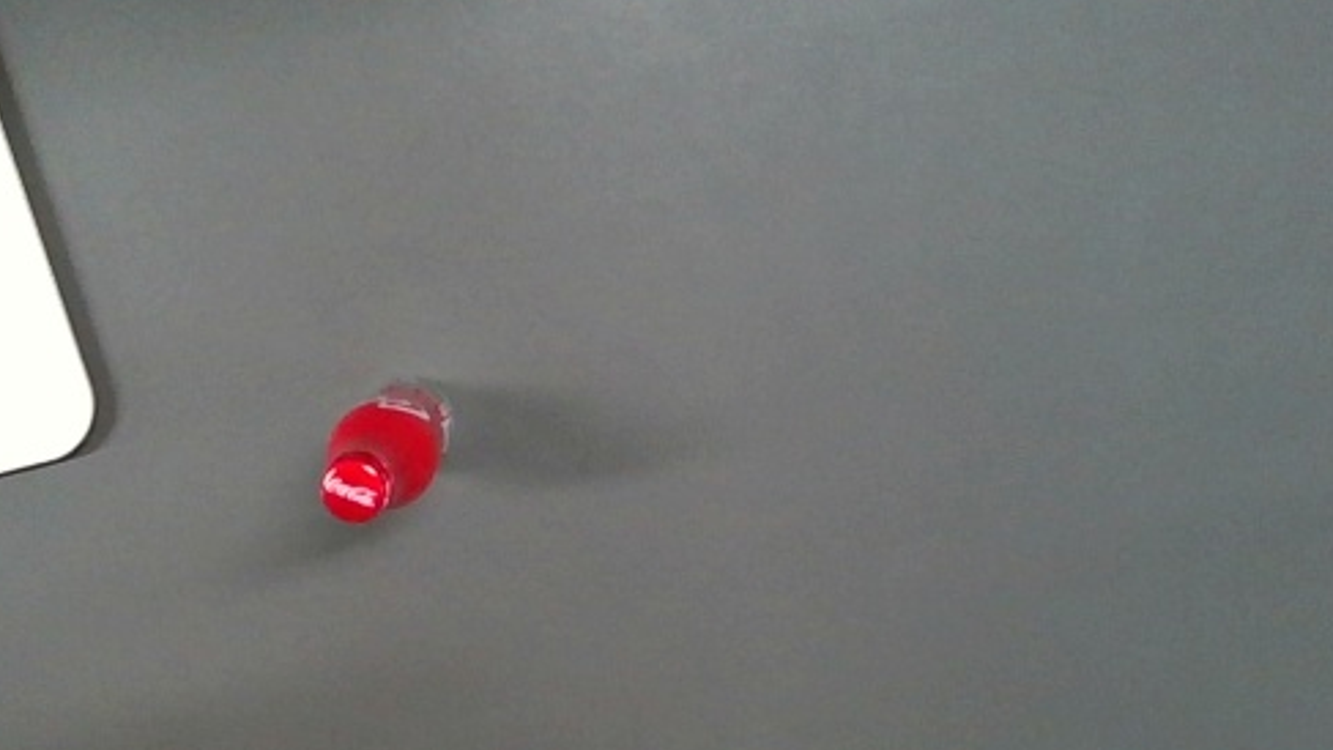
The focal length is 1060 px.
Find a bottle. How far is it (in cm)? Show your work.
Location: (384, 447)
Edge pixels: (335, 428), (432, 477)
Size in pixels = √((432 − 335)² + (477 − 428)²) = 109 px
Real size ≈ 5.1 cm
Distance from the camera = focal length × real size / size in pixels = 1060 × 5.1 / 109 = 49.6 cm
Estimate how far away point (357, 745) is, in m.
0.642
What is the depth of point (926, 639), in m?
0.638
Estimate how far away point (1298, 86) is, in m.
0.571
